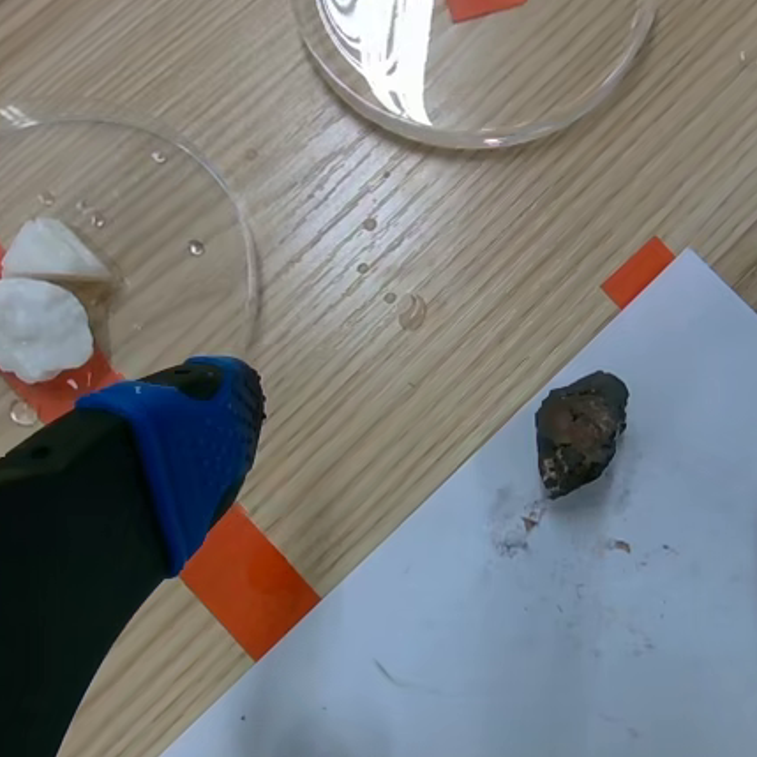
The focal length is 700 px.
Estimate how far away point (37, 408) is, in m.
0.16
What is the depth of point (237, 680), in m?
0.15
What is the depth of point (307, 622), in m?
0.15
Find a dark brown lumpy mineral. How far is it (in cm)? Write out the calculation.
Position in the image: (579, 431)
Endpoints: (537, 451), (626, 413)
Span in pixels = sqrt((626 - 537)**2 + (451 - 413)**2) = 97 px
Real span ~ 2.0 cm
Distance = focal length * real span / span in pixels = 700 * 2.0 / 97 = 14.4 cm
